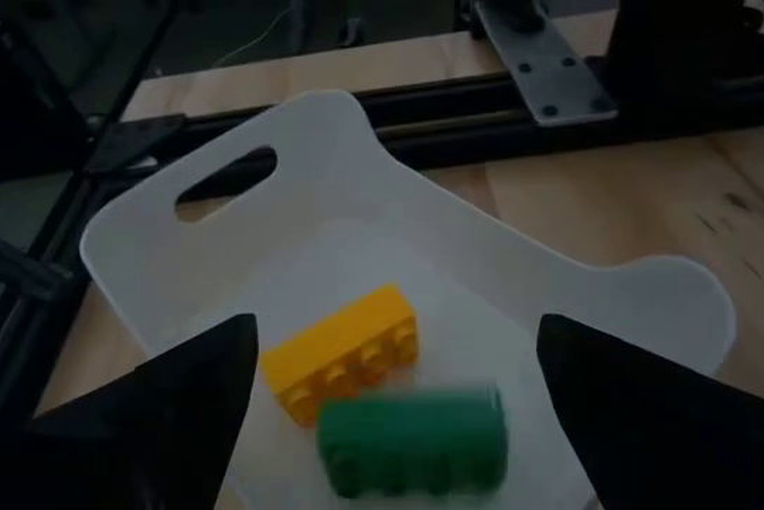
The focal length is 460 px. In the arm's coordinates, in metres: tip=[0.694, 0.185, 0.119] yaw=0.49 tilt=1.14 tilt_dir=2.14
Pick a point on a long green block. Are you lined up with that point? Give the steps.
Long green block: pixel (412, 442)
Where the gripper would land, going straight down: (423, 425)
Error right in the picture ≈ -0.005 m
Error up in the picture ≈ -0.004 m
Picture right, in the arm's axes = (cos(yaw), sin(yaw)) = (cos(0.49), sin(0.49)) = (0.882, 0.471)
Picture up, in the arm's axes = (-sin(yaw), cos(yaw)) = (-0.471, 0.882)
Move = error right * picture right + error up * picture up = -0.005 * (0.882, 0.471) + (-0.004) * (-0.471, 0.882) = (-0.003, -0.006) m
Goal = tip + move = (0.694, 0.185) + (-0.003, -0.006) = (0.691, 0.179) m
Length of the move = sqrt((-0.003)^2 + (-0.006)^2) = 0.007 m
Lined up (within 0.02 m)? 0.007 < 0.02, so yes
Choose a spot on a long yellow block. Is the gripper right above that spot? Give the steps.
Long yellow block: pixel (338, 353)
Where the gripper would land, going straight down: (423, 425)
Error right in the picture ≈ -0.030 m
Error up in the picture ≈ 0.034 m
Picture right, in the arm's axes = (cos(yaw), sin(yaw)) = (cos(0.49), sin(0.49)) = (0.882, 0.471)
Picture up, in the arm's axes = (-sin(yaw), cos(yaw)) = (-0.471, 0.882)
Move = error right * picture right + error up * picture up = -0.030 * (0.882, 0.471) + 0.034 * (-0.471, 0.882) = (-0.042, 0.016) m
Goal = tip + move = (0.694, 0.185) + (-0.042, 0.016) = (0.652, 0.201) m
Length of the move = sqrt((-0.042)^2 + 0.016^2) = 0.045 m
Lined up (within 0.02 m)? 0.045 >= 0.02, so no
